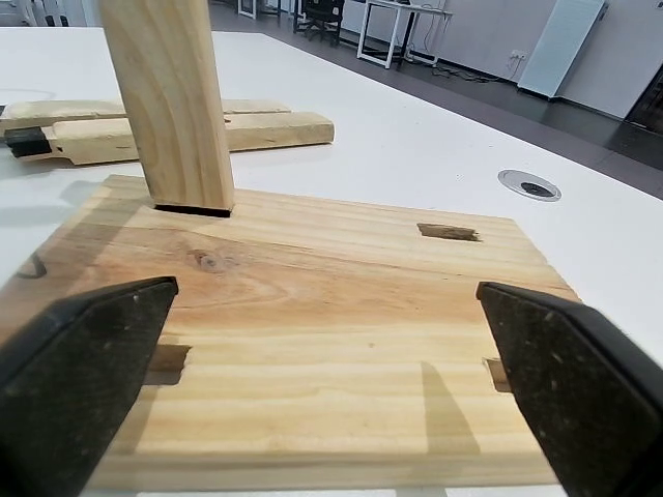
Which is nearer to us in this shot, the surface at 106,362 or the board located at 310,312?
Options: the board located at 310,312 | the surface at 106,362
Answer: the surface at 106,362
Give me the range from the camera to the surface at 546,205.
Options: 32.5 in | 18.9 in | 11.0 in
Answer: 11.0 in
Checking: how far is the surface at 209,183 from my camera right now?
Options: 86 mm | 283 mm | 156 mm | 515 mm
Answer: 156 mm
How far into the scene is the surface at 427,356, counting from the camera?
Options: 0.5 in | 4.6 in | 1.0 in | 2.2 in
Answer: 4.6 in
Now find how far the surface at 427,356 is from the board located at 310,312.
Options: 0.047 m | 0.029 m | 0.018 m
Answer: 0.047 m
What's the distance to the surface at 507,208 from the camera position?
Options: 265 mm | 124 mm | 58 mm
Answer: 265 mm
